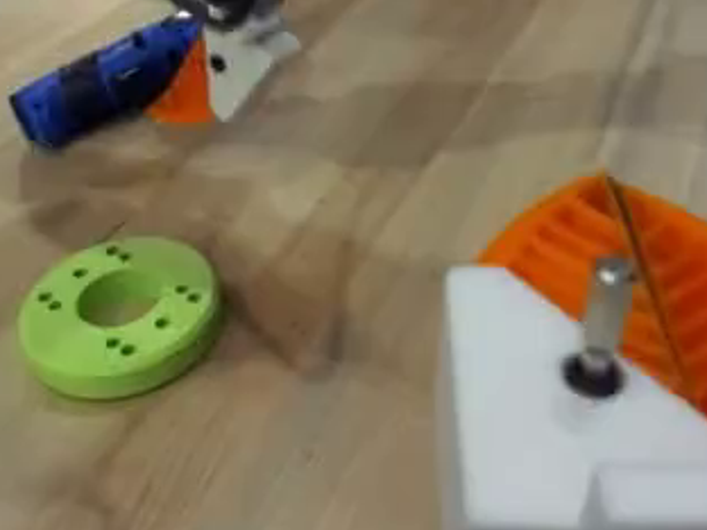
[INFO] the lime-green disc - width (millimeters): 84
